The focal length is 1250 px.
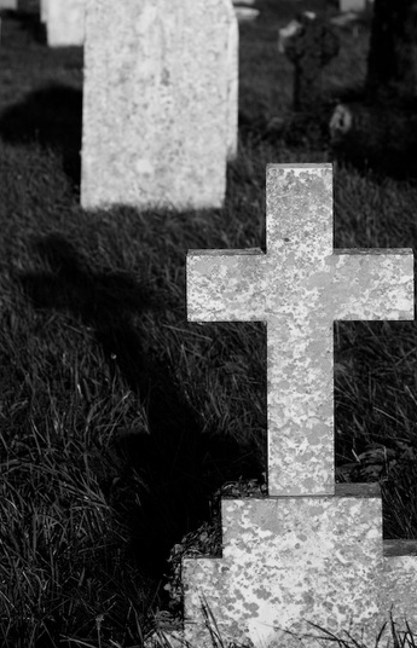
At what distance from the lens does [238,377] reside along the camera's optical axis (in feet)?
13.2

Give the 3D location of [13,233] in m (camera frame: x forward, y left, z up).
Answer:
(5.96, 0.93, 0.43)

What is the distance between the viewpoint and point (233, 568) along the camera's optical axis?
104 inches

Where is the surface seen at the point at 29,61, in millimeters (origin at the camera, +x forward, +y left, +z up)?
(14360, 2066, 3037)

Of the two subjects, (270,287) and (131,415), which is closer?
(270,287)

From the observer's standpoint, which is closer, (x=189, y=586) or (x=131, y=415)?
(x=189, y=586)

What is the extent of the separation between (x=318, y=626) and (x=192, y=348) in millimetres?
1759

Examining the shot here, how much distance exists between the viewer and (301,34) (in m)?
9.77

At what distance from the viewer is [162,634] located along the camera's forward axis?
2610 mm

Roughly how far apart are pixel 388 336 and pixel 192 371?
73 centimetres

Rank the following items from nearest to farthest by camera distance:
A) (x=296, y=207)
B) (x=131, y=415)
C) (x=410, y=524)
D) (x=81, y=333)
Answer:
(x=296, y=207), (x=410, y=524), (x=131, y=415), (x=81, y=333)

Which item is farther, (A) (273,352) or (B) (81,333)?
(B) (81,333)

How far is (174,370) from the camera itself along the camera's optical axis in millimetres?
4121

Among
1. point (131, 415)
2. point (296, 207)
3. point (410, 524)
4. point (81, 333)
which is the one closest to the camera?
point (296, 207)

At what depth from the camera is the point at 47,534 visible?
10.1ft

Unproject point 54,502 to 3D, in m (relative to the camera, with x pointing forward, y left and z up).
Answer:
(3.22, 0.40, -0.46)

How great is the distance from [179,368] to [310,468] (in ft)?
5.03

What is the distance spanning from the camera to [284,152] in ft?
24.8

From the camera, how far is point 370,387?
153 inches

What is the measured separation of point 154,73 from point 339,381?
3255 mm

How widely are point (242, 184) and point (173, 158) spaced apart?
42cm

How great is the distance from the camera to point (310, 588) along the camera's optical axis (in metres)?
2.65

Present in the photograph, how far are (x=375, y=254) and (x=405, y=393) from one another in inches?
52.0
